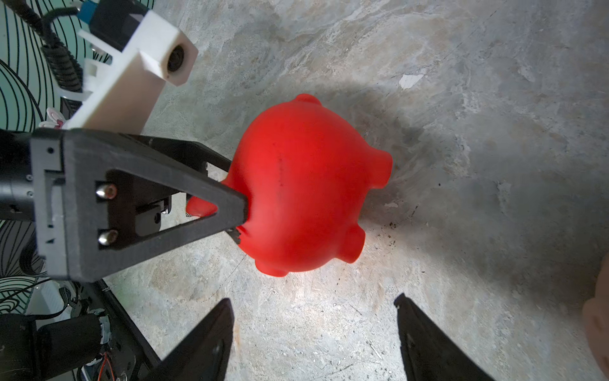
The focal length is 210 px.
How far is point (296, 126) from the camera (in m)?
0.125
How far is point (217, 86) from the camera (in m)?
0.317
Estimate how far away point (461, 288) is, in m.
0.166
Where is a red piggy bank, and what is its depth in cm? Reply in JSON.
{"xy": [305, 171], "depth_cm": 12.2}
